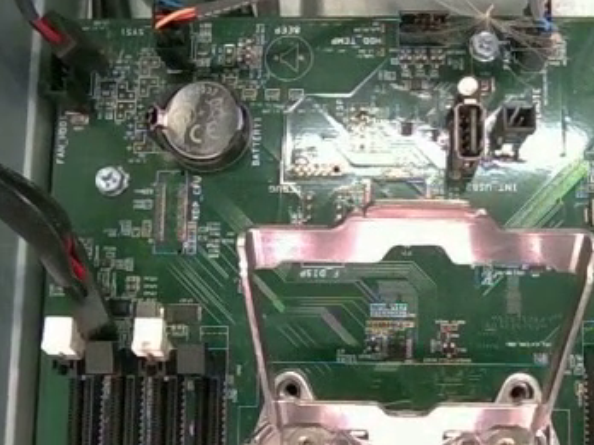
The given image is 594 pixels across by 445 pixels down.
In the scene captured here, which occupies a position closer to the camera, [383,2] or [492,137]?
[492,137]

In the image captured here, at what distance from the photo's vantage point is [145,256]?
17.4 cm

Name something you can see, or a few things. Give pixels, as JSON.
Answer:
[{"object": "cpu cover", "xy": [420, 225]}]

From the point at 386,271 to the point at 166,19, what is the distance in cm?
7.9

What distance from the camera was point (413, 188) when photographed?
0.555 ft

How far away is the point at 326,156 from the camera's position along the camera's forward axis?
0.570ft

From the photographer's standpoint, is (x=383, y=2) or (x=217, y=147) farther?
(x=383, y=2)

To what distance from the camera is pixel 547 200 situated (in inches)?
6.46

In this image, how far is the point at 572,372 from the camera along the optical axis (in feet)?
0.503

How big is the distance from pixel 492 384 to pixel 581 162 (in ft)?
0.197

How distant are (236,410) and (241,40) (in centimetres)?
9.5

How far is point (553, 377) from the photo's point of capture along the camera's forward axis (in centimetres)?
14.6

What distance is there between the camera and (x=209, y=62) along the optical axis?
7.22 inches

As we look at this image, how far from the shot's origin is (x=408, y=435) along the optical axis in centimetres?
15.0

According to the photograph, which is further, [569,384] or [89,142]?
[89,142]

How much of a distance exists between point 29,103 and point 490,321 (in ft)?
0.412

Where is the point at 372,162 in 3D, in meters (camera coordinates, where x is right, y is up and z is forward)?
(0.019, 0.015, 0.172)

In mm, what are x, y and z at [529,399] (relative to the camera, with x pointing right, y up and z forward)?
(55, -42, 153)
